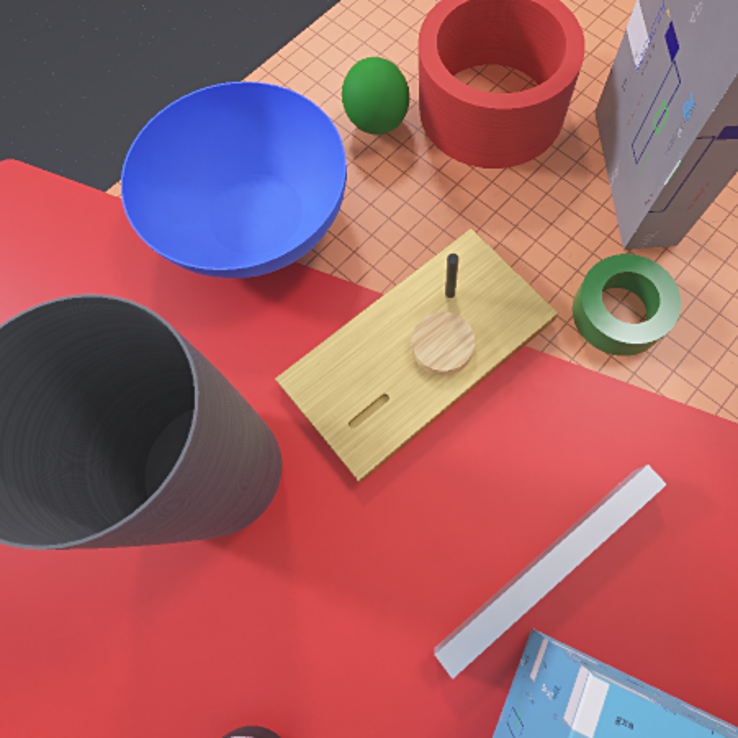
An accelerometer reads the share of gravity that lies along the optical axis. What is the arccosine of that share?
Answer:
20 degrees
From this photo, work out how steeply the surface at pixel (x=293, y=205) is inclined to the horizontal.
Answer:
2 degrees
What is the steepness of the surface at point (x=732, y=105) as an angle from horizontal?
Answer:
90 degrees
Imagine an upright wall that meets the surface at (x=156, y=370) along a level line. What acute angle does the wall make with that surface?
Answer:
3 degrees
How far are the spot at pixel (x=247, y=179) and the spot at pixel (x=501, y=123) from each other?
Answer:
6 inches
